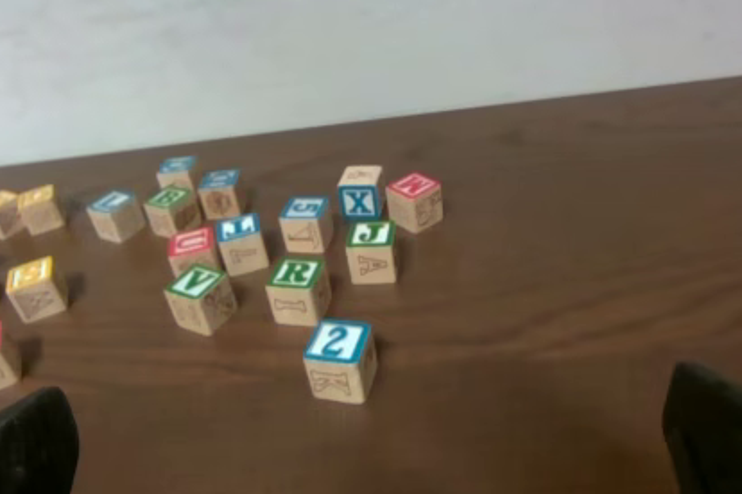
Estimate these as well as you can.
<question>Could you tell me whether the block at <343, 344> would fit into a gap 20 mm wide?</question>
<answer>no</answer>
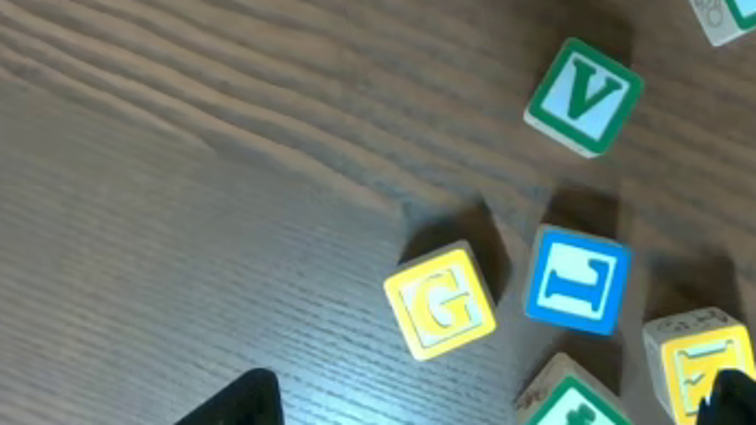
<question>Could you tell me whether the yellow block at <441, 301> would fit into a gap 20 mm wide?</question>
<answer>no</answer>
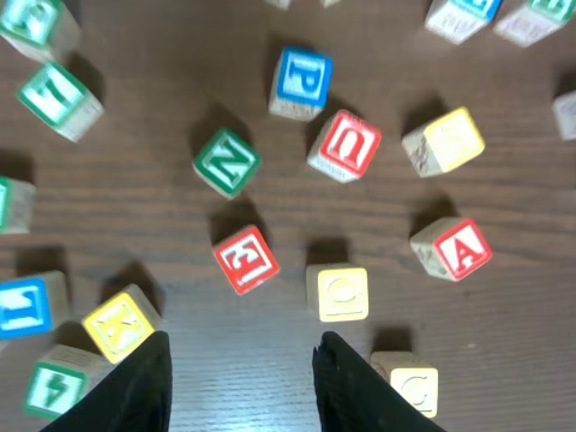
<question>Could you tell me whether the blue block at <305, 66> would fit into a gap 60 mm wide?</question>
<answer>yes</answer>
